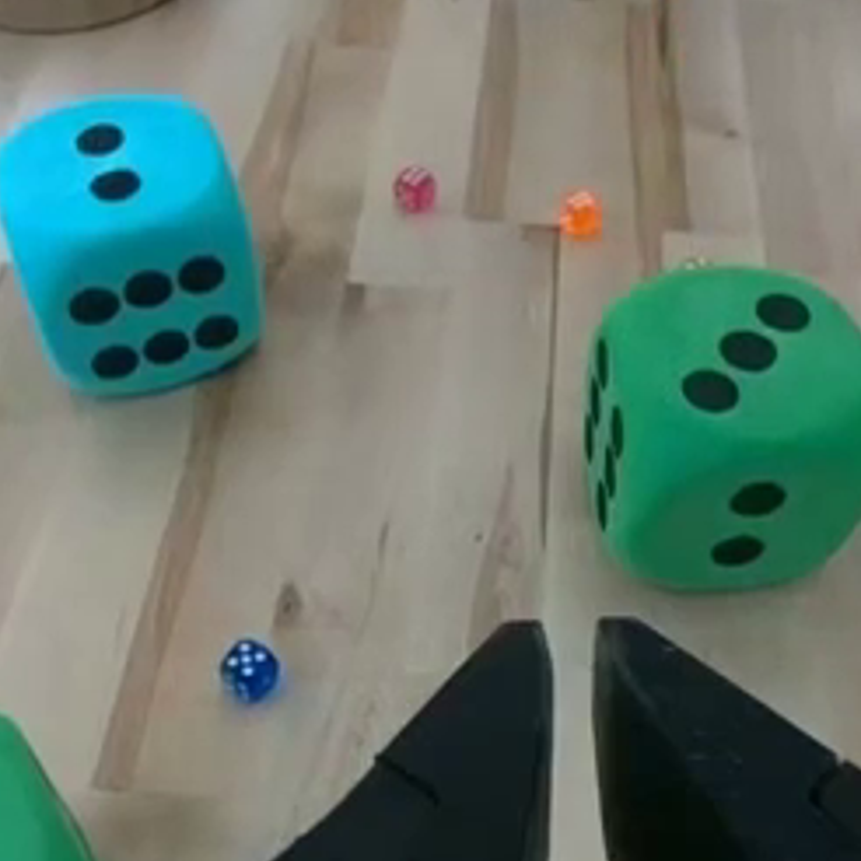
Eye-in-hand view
If you flipped this picture across its horizontal axis, on which side of the teal die @ <117, 187> would the orange die @ <582, 208> be: right or left?
Answer: right
If the camera were level and pointing due north, would the teal die @ <117, 187> be toward the west or east?
Answer: west
If a cursor moved straight across the picture from right to left, would it pass the bright green die @ <729, 369> before the orange die @ <582, 208>?
Answer: yes
Which has less clearance from the photo's bottom edge, the bright green die @ <729, 369> or the teal die @ <117, 187>?
Answer: the bright green die
